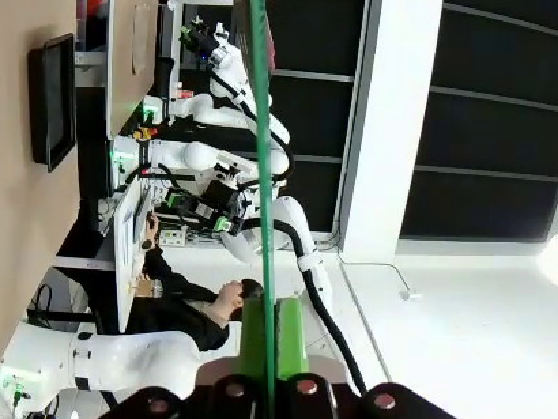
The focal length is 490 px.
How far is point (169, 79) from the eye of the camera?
3.57 meters

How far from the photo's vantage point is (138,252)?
2291mm

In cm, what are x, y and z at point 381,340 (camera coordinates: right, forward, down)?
(90.7, 420.5, 116.5)

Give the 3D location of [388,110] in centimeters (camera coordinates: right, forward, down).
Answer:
(107.8, 470.4, -96.5)

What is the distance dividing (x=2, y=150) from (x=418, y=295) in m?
4.76

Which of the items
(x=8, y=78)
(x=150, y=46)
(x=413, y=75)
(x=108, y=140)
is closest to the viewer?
(x=8, y=78)

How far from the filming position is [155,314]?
2417 mm

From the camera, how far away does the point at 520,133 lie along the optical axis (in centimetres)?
519.3

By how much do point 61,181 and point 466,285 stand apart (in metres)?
4.96

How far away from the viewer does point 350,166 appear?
16.682 ft

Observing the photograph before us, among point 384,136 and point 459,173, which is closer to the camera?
point 384,136

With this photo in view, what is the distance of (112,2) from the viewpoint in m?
1.53

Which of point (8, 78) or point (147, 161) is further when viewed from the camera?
point (147, 161)

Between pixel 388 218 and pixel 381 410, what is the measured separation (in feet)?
17.31

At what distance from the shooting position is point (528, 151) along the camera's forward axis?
5.30 metres

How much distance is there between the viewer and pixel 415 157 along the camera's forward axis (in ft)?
16.32

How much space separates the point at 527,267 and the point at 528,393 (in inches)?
87.23
